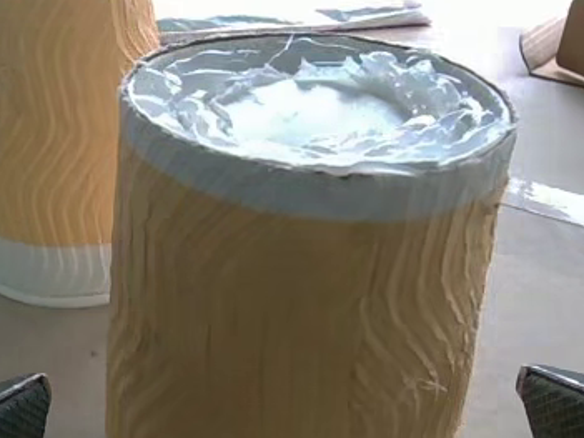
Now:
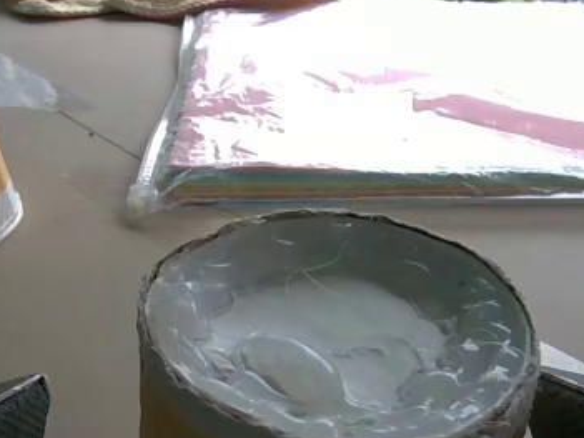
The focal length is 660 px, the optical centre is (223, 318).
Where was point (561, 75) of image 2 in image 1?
out of view
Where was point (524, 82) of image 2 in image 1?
out of view
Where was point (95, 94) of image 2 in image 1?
out of view
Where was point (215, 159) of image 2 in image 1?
out of view
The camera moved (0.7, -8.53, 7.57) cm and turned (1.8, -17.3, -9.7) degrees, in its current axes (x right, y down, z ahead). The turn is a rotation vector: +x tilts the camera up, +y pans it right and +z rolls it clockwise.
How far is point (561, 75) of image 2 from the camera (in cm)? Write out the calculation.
In image 1: out of view, so can't triangulate
Depth by eye ≈ 37.6 cm
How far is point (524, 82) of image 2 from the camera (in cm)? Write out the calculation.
In image 1: out of view, so can't triangulate
Depth by eye ≈ 36.9 cm
